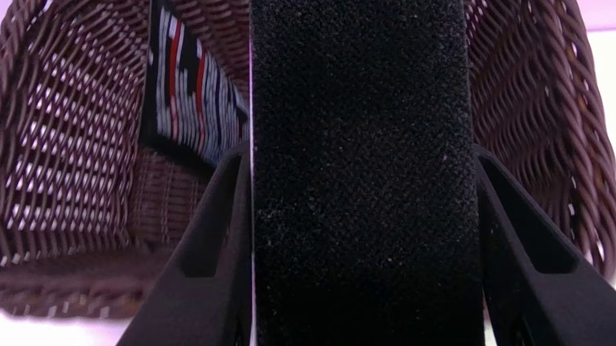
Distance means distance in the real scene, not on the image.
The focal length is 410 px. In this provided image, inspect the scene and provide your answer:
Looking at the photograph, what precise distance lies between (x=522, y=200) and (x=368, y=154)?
1.60 inches

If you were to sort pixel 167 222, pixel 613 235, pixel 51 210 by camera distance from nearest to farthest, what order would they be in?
pixel 613 235
pixel 51 210
pixel 167 222

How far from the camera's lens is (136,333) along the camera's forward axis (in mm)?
73

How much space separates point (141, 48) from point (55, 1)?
0.058 meters

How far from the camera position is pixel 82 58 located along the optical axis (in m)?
0.273

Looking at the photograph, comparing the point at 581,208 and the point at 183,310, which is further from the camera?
the point at 581,208

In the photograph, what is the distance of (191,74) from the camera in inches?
7.37

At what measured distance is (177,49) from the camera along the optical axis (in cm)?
18.1

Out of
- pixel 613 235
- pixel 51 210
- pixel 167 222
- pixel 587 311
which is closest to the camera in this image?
pixel 587 311

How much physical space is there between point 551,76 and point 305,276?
0.505 feet

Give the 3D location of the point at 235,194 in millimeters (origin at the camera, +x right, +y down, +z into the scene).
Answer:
(-19, 5, 107)

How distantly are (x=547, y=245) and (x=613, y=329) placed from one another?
2.4 cm

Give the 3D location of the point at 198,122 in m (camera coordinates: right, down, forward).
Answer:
(-0.048, -0.022, 0.183)

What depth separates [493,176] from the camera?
0.109m

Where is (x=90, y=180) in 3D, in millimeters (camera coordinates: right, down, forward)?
(-141, 5, 272)

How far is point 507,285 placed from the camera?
0.293 ft

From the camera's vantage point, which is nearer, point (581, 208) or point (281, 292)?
point (281, 292)

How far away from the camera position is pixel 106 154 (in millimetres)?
288

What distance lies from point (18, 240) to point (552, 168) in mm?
264

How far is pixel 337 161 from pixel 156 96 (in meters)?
0.094

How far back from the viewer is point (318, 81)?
102 millimetres

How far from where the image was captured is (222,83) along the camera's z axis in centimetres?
20.8

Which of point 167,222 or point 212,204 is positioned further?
point 167,222
